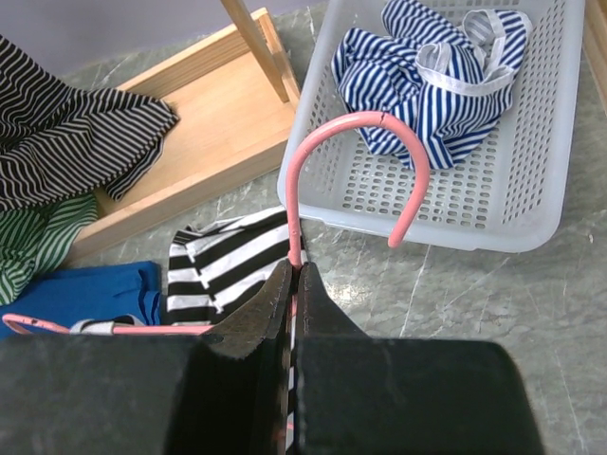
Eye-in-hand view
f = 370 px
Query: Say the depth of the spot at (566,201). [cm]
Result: 41 centimeters, roughly.
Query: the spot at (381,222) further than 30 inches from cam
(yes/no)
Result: no
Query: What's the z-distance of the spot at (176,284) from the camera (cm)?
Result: 49 centimeters.
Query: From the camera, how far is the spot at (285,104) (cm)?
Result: Roughly 55 centimeters.
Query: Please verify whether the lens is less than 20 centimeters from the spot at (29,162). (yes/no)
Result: no
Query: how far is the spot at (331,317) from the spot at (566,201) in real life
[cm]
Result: Just about 43 centimeters.
